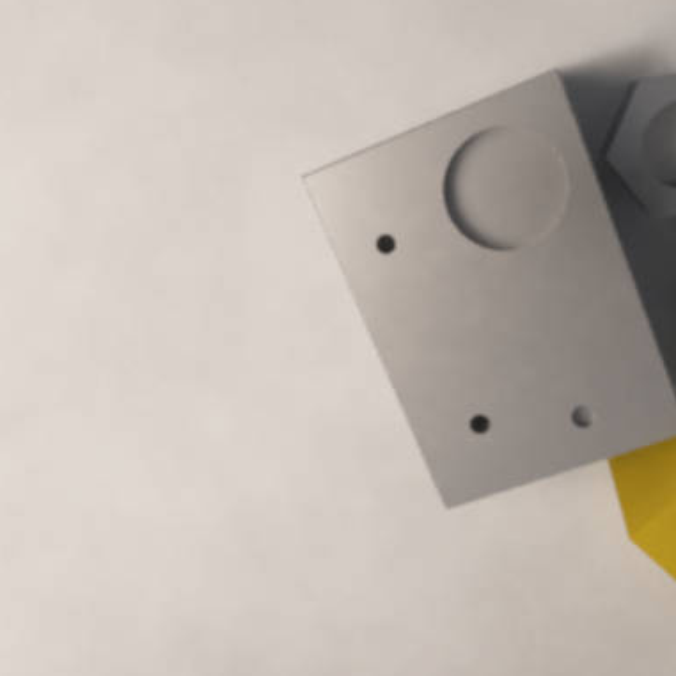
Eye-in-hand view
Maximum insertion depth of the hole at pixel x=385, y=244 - 0.8 cm
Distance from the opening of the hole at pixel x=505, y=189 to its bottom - 0.4 cm
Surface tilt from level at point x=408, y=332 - 0 deg
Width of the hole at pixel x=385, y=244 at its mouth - 0.5 cm
